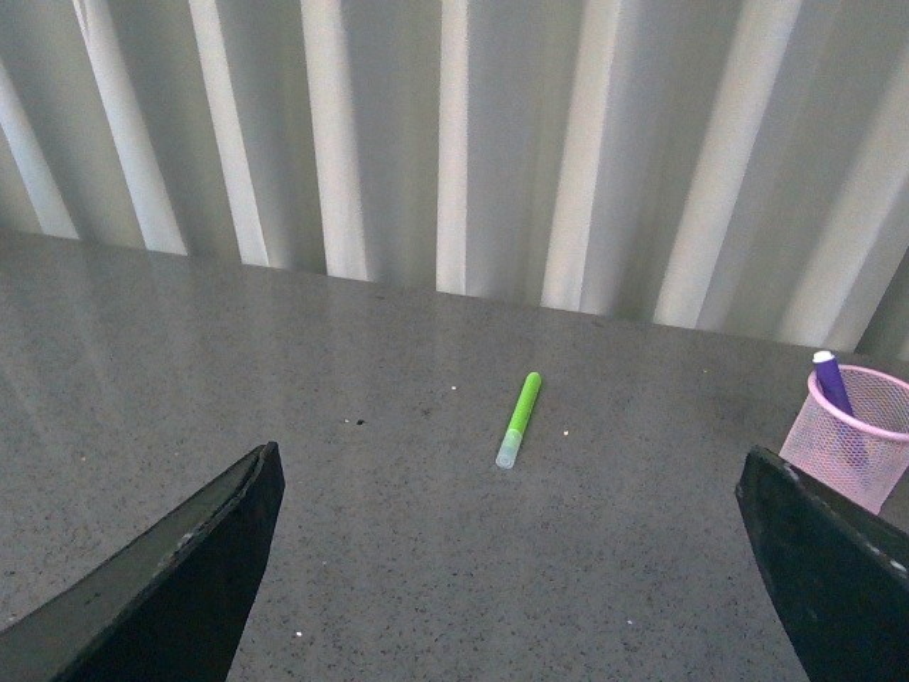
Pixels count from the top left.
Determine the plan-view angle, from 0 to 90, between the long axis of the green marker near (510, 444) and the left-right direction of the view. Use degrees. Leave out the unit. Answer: 72
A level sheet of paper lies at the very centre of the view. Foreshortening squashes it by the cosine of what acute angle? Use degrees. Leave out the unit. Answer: 59
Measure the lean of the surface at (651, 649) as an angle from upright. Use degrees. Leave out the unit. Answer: 90
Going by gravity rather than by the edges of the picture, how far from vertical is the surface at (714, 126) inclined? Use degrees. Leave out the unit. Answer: 3
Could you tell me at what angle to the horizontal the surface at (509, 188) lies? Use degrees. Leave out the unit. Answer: 88
